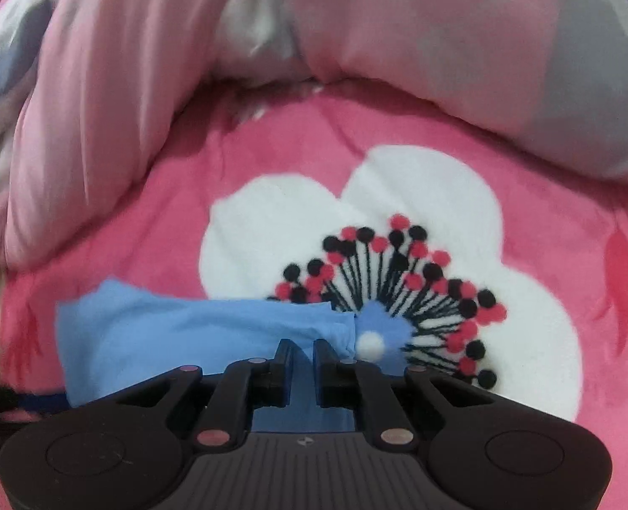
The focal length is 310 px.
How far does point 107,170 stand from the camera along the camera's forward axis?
20.7 centimetres

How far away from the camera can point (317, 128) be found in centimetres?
21.2

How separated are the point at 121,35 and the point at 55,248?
0.765 ft

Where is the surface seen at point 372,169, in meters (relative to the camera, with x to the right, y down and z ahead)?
(0.036, -0.053, 0.187)

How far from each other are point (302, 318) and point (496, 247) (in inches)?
4.28

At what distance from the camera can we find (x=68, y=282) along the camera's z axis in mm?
233

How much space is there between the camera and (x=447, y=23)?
0.371 ft

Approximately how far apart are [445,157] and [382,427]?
16.6 centimetres

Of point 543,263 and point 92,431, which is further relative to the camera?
point 543,263

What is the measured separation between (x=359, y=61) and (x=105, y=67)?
0.166m

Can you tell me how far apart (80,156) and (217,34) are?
0.135 meters

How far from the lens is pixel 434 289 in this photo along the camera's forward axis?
14.9 centimetres

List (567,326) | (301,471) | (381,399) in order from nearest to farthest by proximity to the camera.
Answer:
(301,471) < (381,399) < (567,326)

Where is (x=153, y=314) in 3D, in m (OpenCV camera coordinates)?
(-0.090, 0.032, 0.157)

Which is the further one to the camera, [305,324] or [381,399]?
[305,324]

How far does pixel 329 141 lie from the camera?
205mm

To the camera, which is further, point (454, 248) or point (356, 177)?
point (356, 177)

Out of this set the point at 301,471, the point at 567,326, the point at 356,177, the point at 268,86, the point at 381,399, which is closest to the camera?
the point at 301,471

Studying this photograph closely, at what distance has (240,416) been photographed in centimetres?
6.2

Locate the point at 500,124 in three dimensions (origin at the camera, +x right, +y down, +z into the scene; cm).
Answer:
(10.8, -7.7, 14.9)

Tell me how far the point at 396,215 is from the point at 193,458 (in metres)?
0.154

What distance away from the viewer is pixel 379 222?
6.79 inches

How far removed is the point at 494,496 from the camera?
3.5 centimetres
